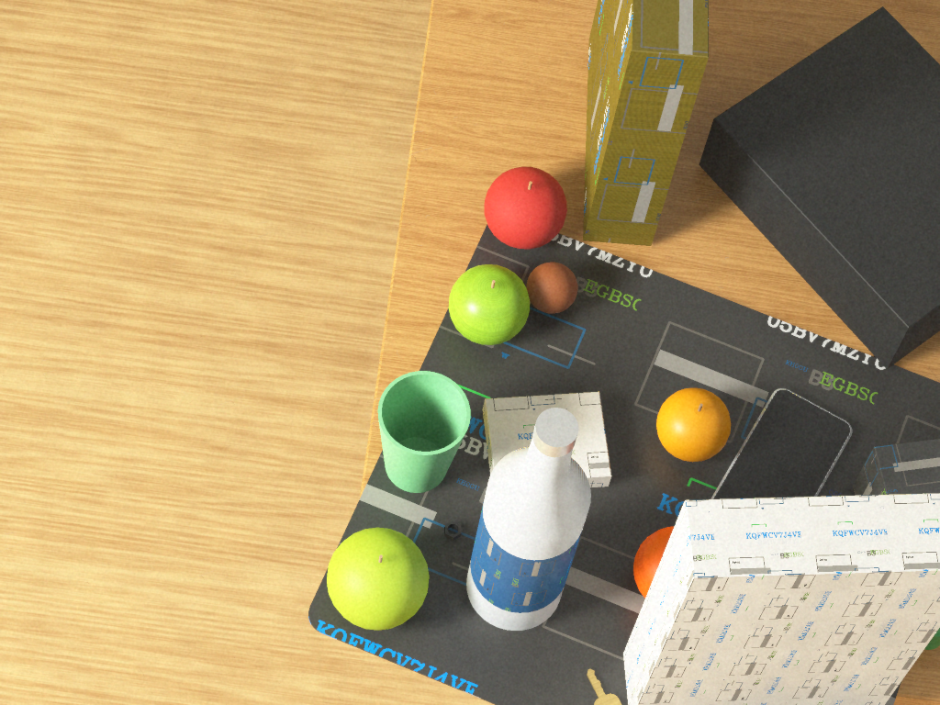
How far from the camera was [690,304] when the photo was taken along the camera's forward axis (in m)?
2.151

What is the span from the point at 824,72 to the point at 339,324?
3.210 ft

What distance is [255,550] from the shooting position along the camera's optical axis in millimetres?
2878

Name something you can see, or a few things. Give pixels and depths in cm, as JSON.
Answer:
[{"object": "bottle", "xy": [530, 527], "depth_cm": 183.4}]

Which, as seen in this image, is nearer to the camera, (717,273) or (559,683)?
(559,683)

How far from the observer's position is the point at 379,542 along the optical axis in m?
1.956

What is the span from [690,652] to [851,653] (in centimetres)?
12.2

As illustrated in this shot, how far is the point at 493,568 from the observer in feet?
6.292

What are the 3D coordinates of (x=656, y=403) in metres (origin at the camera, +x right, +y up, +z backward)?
(0.154, -0.042, -2.107)

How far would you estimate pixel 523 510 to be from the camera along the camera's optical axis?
182.7 centimetres

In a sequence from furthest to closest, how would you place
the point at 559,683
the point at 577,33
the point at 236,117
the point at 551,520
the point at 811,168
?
the point at 236,117 → the point at 577,33 → the point at 811,168 → the point at 559,683 → the point at 551,520

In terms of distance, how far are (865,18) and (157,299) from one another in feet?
3.601

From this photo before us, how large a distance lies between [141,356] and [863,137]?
43.58 inches

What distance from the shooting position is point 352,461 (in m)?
2.936

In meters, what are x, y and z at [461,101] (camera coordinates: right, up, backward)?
(-0.008, 0.218, -2.223)

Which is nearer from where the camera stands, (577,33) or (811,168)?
(811,168)

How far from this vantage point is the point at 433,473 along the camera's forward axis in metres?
2.011

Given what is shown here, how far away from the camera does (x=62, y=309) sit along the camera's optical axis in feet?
9.815
